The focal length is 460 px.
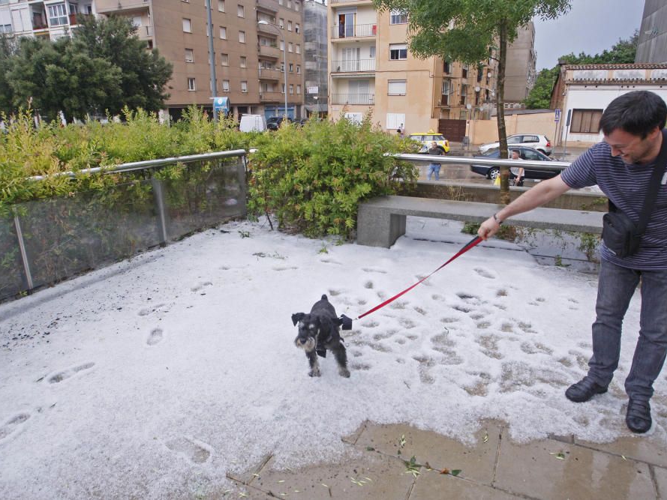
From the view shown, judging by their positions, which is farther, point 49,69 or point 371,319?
point 49,69

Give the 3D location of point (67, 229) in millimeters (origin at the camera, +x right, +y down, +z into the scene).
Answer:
(-2595, -205, 4558)

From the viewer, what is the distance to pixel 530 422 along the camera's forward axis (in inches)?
107

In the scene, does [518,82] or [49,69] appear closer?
[49,69]

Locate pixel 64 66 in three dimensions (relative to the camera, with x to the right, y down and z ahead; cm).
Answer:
(-1470, -1003, 2546)

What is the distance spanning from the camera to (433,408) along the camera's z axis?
284 centimetres

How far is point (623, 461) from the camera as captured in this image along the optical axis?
7.96ft

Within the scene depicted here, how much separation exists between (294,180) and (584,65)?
33186mm

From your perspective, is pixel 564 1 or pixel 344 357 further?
pixel 564 1

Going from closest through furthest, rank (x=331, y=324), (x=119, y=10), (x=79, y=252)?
1. (x=331, y=324)
2. (x=79, y=252)
3. (x=119, y=10)

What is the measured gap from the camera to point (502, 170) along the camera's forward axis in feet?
20.8

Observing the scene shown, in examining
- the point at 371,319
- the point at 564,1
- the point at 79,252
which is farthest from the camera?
the point at 564,1

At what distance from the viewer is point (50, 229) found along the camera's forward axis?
4390mm

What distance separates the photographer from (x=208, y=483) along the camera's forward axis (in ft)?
7.62

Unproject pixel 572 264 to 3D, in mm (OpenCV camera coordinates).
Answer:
(2709, 170, 5246)

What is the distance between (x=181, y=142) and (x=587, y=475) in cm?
581

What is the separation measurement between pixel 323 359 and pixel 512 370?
4.34ft

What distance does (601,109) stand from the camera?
103 feet

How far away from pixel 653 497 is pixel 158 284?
13.8ft

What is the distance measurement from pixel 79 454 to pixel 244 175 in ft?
16.6

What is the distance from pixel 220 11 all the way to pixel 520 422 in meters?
51.1

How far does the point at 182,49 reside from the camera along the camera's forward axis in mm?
42298

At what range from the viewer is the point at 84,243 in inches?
188
